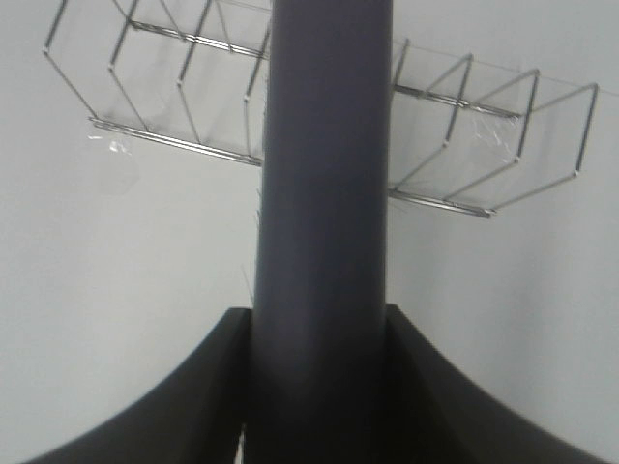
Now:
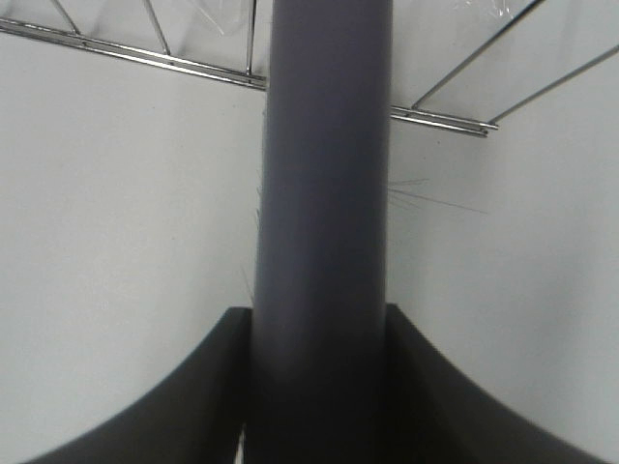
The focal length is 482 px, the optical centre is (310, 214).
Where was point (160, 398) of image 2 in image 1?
on the gripper
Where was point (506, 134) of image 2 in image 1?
[502, 218]
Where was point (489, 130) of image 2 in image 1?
[491, 215]
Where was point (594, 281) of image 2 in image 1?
[559, 316]
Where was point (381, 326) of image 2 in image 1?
on the gripper
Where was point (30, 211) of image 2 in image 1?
[210, 253]
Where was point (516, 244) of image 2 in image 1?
[508, 289]
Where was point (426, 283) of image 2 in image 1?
[448, 311]
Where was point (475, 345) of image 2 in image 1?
[480, 354]
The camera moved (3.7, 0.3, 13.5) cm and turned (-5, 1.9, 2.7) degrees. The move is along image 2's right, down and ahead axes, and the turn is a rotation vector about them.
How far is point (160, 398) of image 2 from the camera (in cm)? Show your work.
In image 1: it moves with the camera, so can't triangulate
Depth by eye ~ 7.7 cm
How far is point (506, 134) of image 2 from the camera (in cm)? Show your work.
In image 1: (502, 218)
Lens distortion: small
Without the rotation = (502, 218) rotated by (5, -1.9, -2.7) degrees = (483, 167)
Disparity in y = 167 - 134 = 33 px
Pixels from centre = 167 - 214 = -47 px
Depth = (focal length * move down - pixels from centre * move ahead) / disparity = (482 * 0.3 - (-47) * 13.5) / 33 = (144.6 - (-634.5)) / 33 = 779.1 / 33 = 23.6 cm
